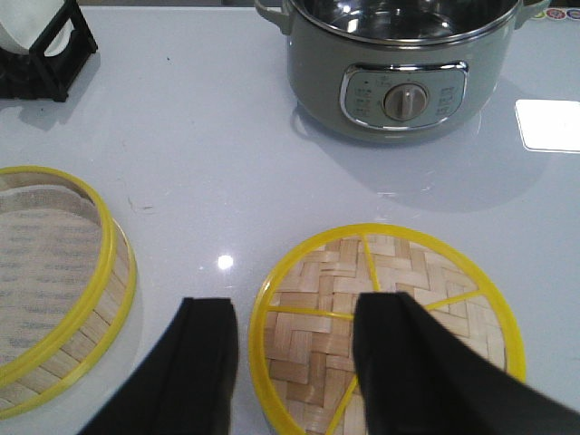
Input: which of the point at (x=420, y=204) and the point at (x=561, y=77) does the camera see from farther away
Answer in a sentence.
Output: In terms of distance to the camera, between the point at (x=420, y=204) and the point at (x=561, y=77) the larger belongs to the point at (x=561, y=77).
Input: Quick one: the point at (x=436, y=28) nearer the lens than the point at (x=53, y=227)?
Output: no
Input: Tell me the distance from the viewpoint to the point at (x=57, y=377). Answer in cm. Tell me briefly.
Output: The point at (x=57, y=377) lies at roughly 35.8cm from the camera.
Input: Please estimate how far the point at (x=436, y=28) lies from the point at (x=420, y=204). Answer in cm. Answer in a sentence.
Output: A string stretched from the point at (x=436, y=28) to the point at (x=420, y=204) would measure 23.7cm.
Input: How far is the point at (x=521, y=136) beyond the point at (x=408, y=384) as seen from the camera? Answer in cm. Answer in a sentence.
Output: The extra depth of the point at (x=521, y=136) over the point at (x=408, y=384) is 43.5cm.
